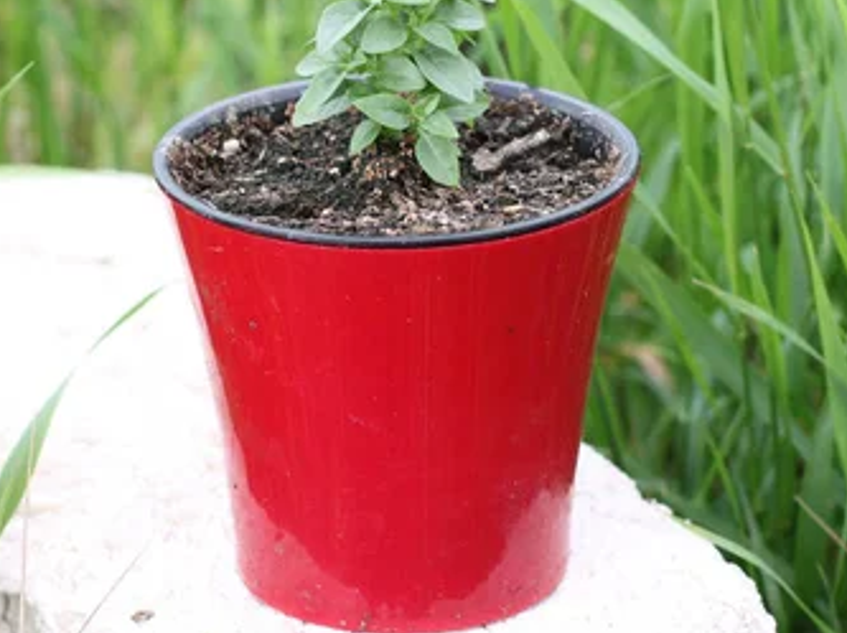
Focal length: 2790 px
Relative to the camera, the green seedling at (x=398, y=44) sits at a depth of 70.6cm.
Seen from the camera, pixel (x=171, y=372) lies at a depth of 87.7cm.
The scene depth at pixel (x=398, y=275) is 68.7cm.
The distance from the camera to the red flower pot at (x=400, y=397) is 70.8cm.
From the viewpoint of this photo, pixel (x=507, y=433) is 71.9cm away.
